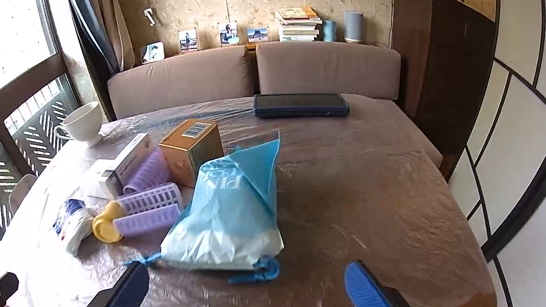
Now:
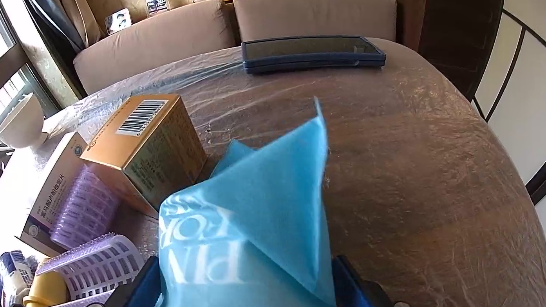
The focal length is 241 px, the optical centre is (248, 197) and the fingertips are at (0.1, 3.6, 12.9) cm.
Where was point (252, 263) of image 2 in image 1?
[244, 183]
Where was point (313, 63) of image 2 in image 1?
[298, 112]
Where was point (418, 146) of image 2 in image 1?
[353, 162]
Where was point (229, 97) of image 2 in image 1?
[242, 130]
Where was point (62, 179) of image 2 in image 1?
[136, 158]
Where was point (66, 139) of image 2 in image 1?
[141, 136]
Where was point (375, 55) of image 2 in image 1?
[342, 108]
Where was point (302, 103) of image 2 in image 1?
[285, 137]
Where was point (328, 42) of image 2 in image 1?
[312, 98]
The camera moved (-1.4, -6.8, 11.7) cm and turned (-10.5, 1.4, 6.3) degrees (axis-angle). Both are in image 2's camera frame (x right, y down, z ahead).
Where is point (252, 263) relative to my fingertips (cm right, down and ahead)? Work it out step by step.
In image 1: (244, 183)
Lens distortion: small
Corrected for the turn = (244, 183) rotated by (10.5, -1.4, -6.3) degrees = (234, 139)
Shift in y = 139 - 263 = -124 px
Pixels from centre = 139 - 197 = -58 px
Depth = (focal length * move down - pixels from centre * move ahead) / shift = (241 * (-6.8) - (-58) * 11.7) / (-124) = (-1638.8 - (-678.6)) / (-124) = -960.2 / (-124) = 7.7 cm
Right of the camera = (x - centre x) * depth / focal length = (252 - 248) * 7.7 / 241 = 0.1 cm
Down from the camera = (y - centre y) * depth / focal length = (263 - 197) * 7.7 / 241 = 2.1 cm
From the fingertips = (right, down, depth) - fingertips = (0.1, 2.1, 7.7) - (0.1, 3.6, 12.9) = (0.0, -1.5, -5.2) cm
Between the fingers? no
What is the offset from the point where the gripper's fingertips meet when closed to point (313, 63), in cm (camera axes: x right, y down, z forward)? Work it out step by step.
In image 1: (298, 112)
Lens distortion: too large to triangulate
Estimated depth: about 21.1 cm
Right of the camera: about 6.6 cm
Down from the camera: about -13.7 cm
From the fingertips = (right, down, depth) - fingertips = (6.6, -13.7, 21.1) - (0.1, 3.6, 12.9) = (6.5, -17.3, 8.2) cm
Between the fingers? no
